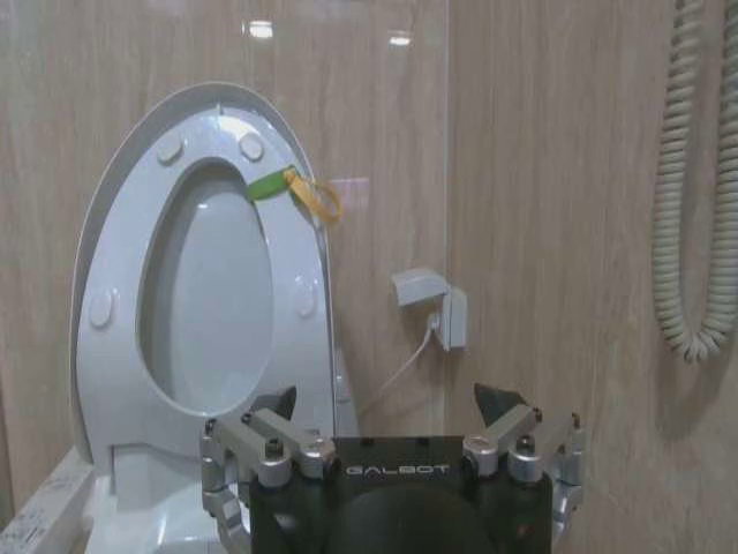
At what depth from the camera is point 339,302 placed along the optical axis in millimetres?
928

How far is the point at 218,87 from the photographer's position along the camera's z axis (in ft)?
2.139

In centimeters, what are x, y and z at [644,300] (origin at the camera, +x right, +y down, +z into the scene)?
(25.7, 1.5, 34.6)

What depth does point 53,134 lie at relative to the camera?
83.1 cm

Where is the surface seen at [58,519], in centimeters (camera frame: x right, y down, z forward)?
(-46.0, 26.5, 53.7)

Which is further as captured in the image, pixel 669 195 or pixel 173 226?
pixel 173 226

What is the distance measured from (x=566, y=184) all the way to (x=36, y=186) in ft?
3.518

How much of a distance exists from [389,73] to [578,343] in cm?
66.2

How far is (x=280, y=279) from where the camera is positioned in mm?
571

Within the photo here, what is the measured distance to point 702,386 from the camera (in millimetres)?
293

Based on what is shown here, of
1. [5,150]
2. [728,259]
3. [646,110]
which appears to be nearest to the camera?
[728,259]

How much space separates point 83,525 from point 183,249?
0.355 meters

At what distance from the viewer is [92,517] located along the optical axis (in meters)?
0.568

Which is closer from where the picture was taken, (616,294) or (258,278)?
(616,294)

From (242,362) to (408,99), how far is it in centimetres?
60.5

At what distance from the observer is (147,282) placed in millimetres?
588

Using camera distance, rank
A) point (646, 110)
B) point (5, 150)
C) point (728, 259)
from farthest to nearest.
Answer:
point (5, 150), point (646, 110), point (728, 259)

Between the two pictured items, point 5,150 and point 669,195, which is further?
point 5,150

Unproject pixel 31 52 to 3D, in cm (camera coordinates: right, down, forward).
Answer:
(-75.4, -37.6, 81.8)

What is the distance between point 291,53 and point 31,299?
28.98 inches

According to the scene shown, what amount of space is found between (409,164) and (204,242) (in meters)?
0.510

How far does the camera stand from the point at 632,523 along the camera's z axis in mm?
361

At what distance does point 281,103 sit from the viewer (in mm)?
884
